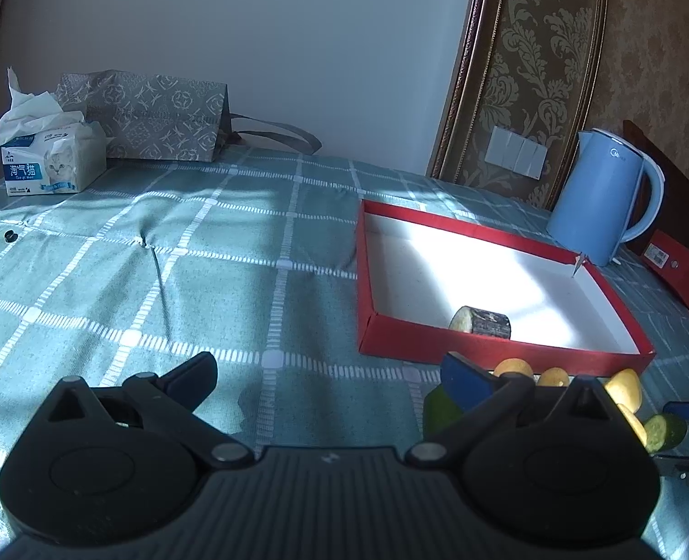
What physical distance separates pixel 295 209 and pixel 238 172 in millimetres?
127

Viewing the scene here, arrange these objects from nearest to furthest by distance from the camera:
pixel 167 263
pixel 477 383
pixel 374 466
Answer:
pixel 374 466
pixel 477 383
pixel 167 263

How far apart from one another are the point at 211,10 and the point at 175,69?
0.514ft

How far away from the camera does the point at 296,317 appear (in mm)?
225

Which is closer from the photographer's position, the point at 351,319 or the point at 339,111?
the point at 351,319

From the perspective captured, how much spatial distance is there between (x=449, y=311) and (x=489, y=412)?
0.661 feet

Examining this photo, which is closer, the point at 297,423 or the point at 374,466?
the point at 374,466

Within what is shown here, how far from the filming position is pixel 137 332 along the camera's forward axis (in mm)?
179

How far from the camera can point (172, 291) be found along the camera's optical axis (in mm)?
217

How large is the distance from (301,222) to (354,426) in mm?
234

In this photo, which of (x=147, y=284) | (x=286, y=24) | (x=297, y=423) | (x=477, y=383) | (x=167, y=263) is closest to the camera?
(x=477, y=383)

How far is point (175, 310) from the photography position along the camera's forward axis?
204mm

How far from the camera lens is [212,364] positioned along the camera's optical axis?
0.404 feet

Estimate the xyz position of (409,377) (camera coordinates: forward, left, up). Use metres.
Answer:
(0.206, -0.041, -0.062)

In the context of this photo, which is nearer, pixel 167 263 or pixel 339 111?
pixel 167 263

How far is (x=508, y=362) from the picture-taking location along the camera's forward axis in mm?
202

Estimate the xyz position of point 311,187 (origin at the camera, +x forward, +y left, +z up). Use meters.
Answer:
(0.439, 0.044, 0.124)

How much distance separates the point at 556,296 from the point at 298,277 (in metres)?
0.291

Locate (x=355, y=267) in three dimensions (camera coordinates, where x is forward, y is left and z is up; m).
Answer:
(0.298, -0.010, 0.011)

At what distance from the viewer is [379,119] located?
67.6 centimetres

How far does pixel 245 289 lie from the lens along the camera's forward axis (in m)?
0.235

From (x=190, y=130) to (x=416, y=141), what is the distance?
1.612 feet

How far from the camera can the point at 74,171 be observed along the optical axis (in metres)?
0.283
